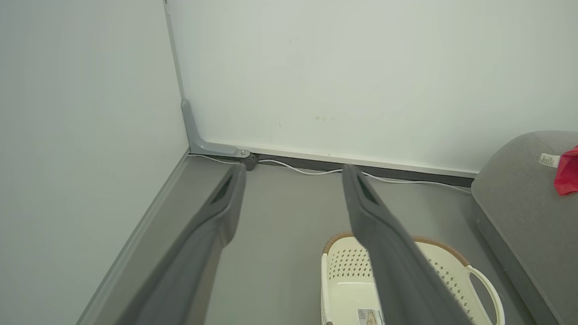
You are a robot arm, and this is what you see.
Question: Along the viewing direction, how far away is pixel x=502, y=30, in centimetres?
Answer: 53.4 centimetres

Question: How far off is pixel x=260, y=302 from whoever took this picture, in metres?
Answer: 0.473 metres

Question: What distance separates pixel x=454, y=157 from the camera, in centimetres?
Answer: 75.6 centimetres

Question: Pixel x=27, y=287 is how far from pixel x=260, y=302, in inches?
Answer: 14.0 inches

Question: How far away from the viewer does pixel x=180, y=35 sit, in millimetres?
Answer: 574 millimetres

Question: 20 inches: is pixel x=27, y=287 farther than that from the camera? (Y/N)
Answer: N

